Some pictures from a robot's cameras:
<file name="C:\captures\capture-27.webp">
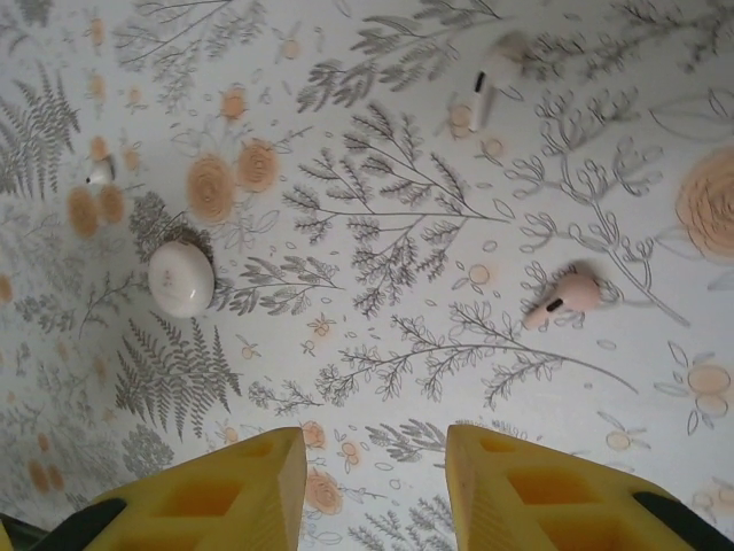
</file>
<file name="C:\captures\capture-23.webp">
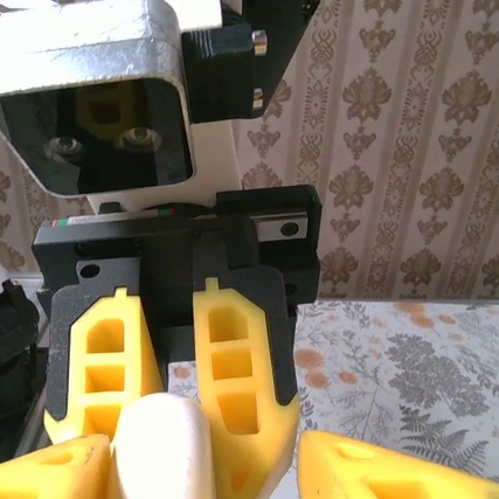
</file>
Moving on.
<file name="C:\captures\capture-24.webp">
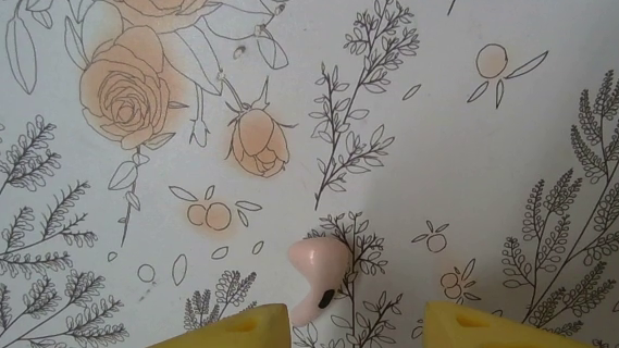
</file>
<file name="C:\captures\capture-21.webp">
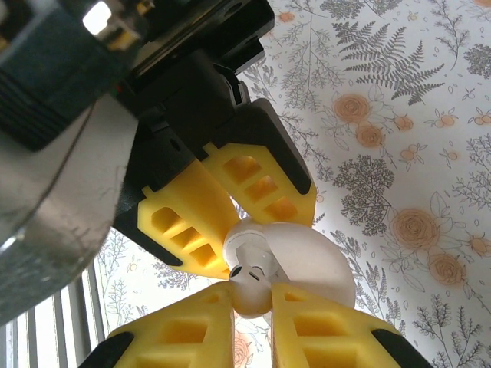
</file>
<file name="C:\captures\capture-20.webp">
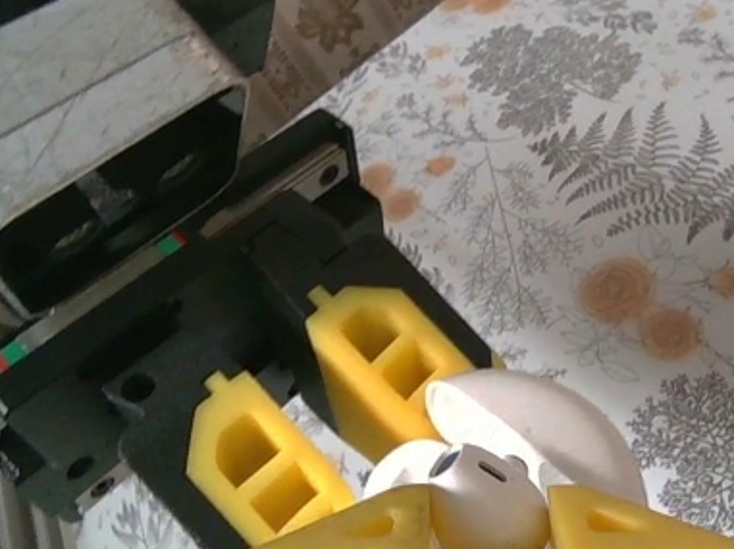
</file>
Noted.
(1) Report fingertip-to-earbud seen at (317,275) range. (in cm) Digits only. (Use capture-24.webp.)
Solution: 2.8
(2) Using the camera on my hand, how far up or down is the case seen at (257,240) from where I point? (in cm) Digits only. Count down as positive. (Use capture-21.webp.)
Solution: -0.8
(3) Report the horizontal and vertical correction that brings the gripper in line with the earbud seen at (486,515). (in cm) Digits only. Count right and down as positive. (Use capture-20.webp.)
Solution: (-0.1, -0.6)
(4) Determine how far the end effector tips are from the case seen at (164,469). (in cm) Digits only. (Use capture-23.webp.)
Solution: 1.4
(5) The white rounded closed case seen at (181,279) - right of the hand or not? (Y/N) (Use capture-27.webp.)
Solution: N
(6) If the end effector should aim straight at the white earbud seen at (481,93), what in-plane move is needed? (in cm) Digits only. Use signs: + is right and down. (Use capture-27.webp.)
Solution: (+4.4, -6.2)
